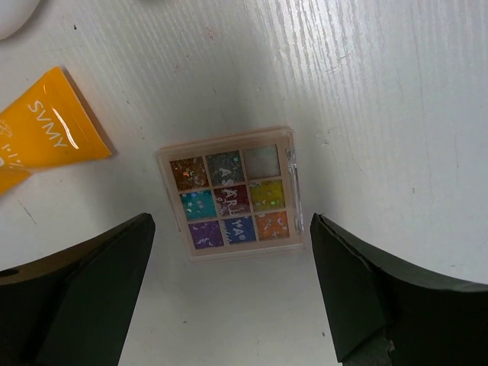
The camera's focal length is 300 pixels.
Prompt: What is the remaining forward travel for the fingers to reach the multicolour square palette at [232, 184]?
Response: 0.9 in.

